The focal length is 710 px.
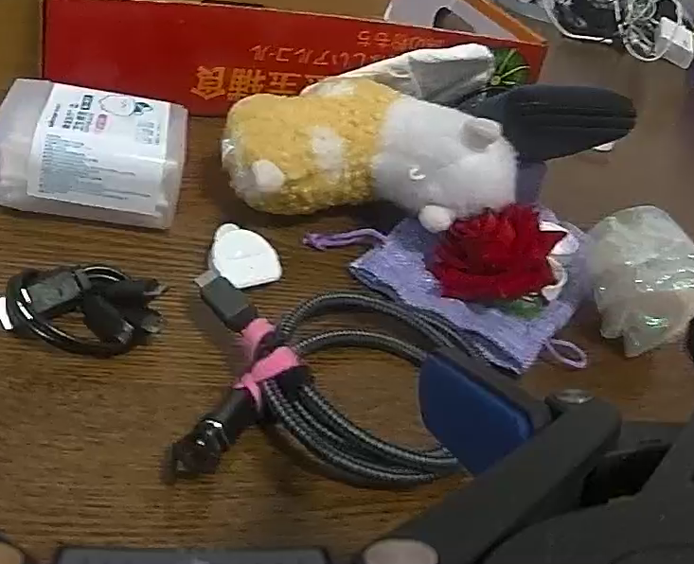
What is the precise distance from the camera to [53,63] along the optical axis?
34.0cm

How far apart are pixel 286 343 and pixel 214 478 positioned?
0.166 ft

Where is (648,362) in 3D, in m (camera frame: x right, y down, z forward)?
(0.143, 0.041, 0.311)

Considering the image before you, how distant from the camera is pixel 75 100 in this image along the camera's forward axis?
28.4 centimetres

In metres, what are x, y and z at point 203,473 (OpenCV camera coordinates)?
(-0.042, 0.060, 0.210)

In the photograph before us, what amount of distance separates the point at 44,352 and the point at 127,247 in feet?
0.231

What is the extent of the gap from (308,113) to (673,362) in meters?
0.212

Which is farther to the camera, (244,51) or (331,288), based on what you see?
(244,51)

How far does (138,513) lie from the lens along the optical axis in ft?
0.633

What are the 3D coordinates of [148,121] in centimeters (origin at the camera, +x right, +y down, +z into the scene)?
(-8.5, -6.9, 28.9)

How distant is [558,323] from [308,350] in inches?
4.66

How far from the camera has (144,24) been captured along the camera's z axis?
13.54 inches

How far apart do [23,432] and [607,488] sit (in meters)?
0.175

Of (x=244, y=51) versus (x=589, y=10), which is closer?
(x=244, y=51)

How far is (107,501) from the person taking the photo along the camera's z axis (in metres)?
0.193

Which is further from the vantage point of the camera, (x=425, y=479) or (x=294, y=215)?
(x=294, y=215)

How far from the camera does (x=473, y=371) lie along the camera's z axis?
132mm

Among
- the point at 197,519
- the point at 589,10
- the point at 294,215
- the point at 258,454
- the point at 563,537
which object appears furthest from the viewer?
the point at 589,10

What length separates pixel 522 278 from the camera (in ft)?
0.950

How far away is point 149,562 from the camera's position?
6.1 centimetres

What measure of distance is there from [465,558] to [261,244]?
23.1cm

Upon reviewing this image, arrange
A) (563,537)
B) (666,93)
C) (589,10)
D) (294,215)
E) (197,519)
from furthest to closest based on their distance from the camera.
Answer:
(589,10) > (666,93) > (294,215) > (197,519) > (563,537)

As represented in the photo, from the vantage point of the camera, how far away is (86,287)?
24.3 centimetres
